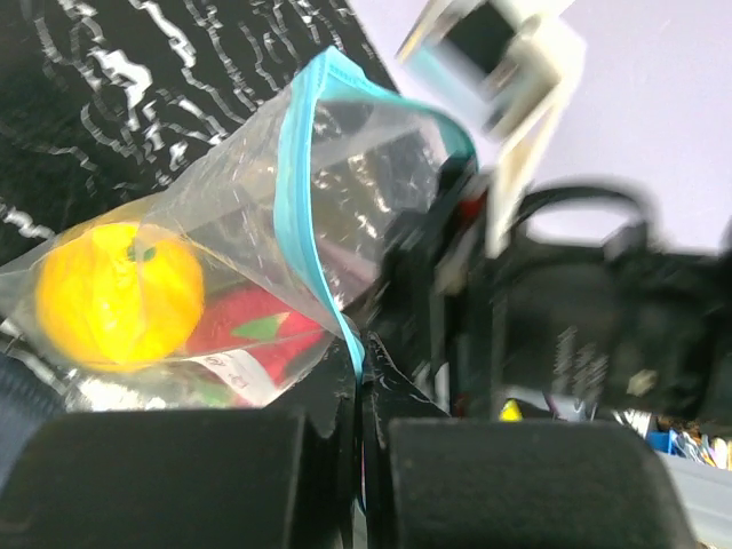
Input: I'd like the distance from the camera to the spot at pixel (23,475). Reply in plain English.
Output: 31 millimetres, roughly.
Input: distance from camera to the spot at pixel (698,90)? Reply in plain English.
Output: I'd say 418 millimetres.
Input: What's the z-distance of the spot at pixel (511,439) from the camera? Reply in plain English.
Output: The camera is 33 millimetres from the spot at pixel (511,439).
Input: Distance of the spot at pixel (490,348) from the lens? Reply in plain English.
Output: Close to 140 millimetres.
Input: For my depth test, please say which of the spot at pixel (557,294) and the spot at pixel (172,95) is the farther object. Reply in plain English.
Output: It would be the spot at pixel (172,95).
